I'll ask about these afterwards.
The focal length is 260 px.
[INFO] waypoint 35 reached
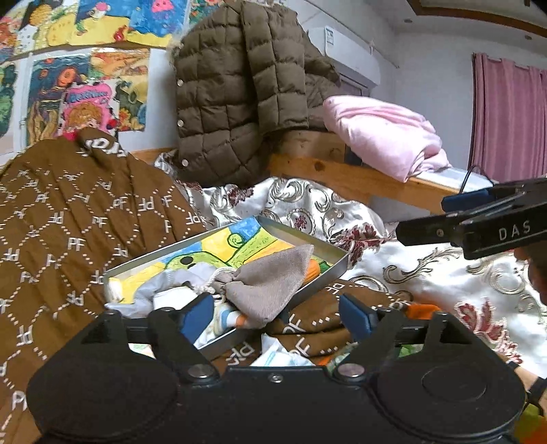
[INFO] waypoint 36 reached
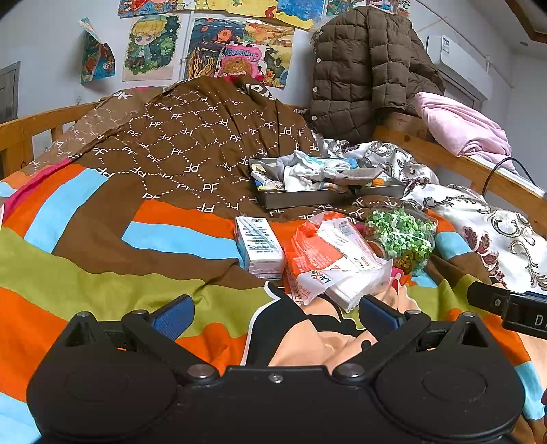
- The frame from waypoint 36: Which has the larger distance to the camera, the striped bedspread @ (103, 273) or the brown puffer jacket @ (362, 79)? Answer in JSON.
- {"result": "brown puffer jacket"}
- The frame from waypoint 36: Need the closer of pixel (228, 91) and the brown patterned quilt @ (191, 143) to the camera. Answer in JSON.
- {"result": "brown patterned quilt @ (191, 143)"}
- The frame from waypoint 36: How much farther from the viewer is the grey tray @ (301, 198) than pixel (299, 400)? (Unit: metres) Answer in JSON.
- {"result_m": 0.459}
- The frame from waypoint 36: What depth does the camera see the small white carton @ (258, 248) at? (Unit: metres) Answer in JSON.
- {"result_m": 0.341}
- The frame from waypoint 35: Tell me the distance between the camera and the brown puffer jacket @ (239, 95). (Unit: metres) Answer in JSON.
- {"result_m": 0.648}
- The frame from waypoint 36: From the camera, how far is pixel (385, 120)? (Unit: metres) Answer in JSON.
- {"result_m": 0.825}
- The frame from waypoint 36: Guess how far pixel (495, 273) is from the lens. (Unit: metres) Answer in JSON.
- {"result_m": 0.341}
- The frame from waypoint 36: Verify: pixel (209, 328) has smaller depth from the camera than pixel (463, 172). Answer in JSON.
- {"result": true}
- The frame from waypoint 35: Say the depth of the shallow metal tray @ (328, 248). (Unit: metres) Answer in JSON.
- {"result_m": 0.428}
